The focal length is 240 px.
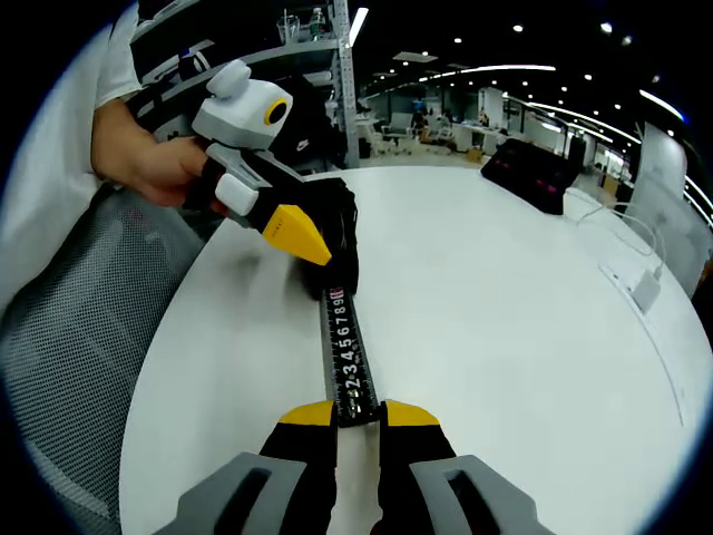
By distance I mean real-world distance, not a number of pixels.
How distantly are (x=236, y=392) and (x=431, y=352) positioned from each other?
138mm

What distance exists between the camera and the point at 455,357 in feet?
0.488

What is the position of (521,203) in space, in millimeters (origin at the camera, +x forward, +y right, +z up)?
(364, 316, 154)

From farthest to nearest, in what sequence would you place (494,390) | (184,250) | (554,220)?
(554,220) → (184,250) → (494,390)

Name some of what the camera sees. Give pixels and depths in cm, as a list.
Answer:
- blade (348, 347): 13.9 cm
- black tape measure (335, 239): 18.1 cm
- white table (501, 336): 15.6 cm

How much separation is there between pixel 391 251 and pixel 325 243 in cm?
10.0

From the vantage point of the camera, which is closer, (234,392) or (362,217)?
(234,392)

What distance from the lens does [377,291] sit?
210 mm

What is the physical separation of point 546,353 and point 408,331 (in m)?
0.116

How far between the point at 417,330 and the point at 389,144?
485.4 centimetres

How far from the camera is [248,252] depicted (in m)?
0.280

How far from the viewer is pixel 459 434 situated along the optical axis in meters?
0.107

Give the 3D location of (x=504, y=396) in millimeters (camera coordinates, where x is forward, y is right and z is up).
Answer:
(118, 93, -73)

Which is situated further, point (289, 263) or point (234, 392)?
point (289, 263)

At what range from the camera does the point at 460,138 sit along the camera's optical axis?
3.725m

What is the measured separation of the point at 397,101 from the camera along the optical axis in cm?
418.1

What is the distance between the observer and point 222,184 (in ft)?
0.454

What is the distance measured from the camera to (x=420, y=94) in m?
3.990
